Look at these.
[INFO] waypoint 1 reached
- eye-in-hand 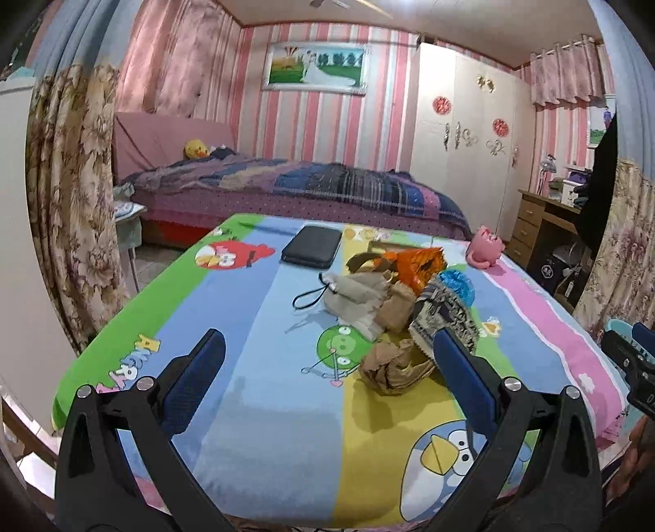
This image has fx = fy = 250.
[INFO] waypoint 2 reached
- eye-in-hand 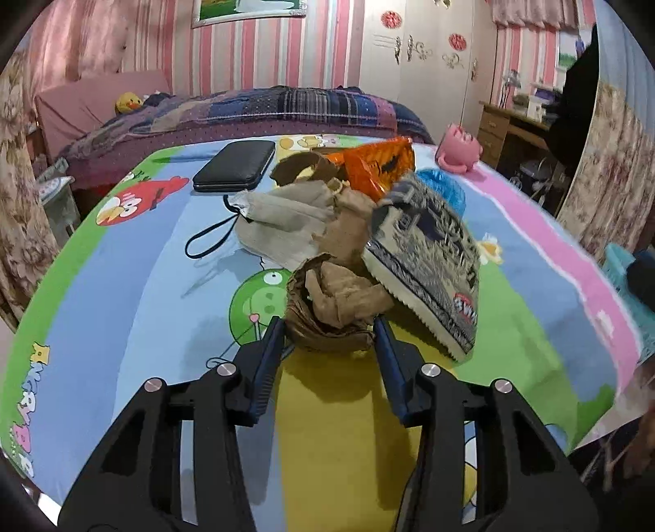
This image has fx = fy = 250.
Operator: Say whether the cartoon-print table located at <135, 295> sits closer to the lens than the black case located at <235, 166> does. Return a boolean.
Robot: true
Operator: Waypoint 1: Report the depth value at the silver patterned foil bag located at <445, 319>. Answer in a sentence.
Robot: I'd say 22 centimeters.
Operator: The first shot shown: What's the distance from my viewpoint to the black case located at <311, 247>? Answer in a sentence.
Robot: I'd estimate 42 centimeters.
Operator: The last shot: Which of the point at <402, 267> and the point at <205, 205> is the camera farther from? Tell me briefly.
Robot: Farther: the point at <205, 205>
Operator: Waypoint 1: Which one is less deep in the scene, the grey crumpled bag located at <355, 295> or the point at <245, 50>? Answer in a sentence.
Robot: The nearer one is the grey crumpled bag located at <355, 295>.
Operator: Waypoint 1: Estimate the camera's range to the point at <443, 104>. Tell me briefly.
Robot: Looks like 209 centimeters.
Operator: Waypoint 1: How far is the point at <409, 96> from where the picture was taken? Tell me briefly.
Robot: 259 centimeters from the camera.
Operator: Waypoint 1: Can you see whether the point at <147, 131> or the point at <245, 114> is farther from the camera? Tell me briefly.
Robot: Farther: the point at <245, 114>
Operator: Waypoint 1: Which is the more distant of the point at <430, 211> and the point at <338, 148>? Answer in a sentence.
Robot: My answer is the point at <338, 148>.
